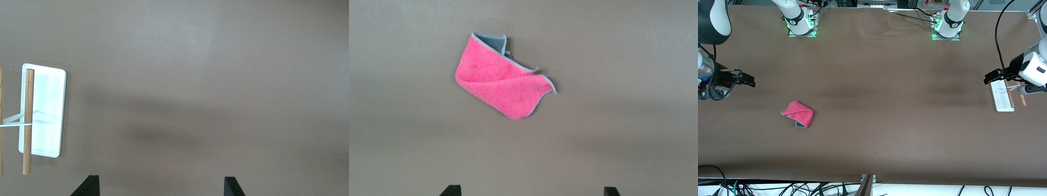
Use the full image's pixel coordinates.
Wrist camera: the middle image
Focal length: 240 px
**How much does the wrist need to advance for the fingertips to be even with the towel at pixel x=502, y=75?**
~31.1 cm.

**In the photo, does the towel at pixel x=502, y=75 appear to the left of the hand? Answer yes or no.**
Yes.

